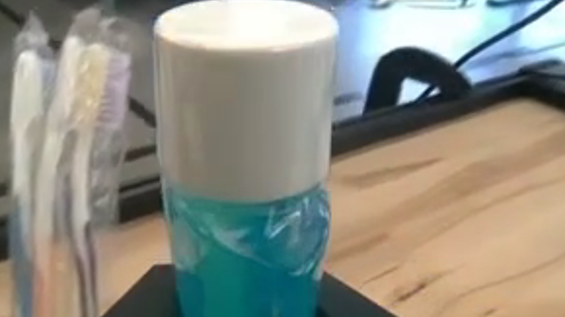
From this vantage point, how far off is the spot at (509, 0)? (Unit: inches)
It's about 165.4 in away.
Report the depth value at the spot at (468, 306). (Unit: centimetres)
Close to 38.7 cm.
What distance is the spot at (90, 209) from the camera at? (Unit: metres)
0.213 m from the camera.
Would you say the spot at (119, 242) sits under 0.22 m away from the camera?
no
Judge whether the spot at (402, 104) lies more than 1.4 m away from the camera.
no
